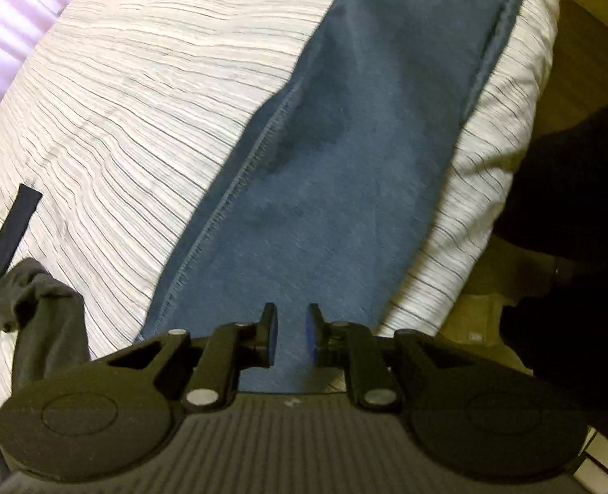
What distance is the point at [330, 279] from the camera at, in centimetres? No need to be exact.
25 centimetres

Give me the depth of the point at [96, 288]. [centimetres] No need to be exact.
31 centimetres

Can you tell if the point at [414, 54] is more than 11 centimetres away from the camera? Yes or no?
yes

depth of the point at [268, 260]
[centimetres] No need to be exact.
27 centimetres

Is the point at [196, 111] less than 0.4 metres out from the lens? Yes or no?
yes

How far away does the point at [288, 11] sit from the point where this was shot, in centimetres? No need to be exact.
32 centimetres

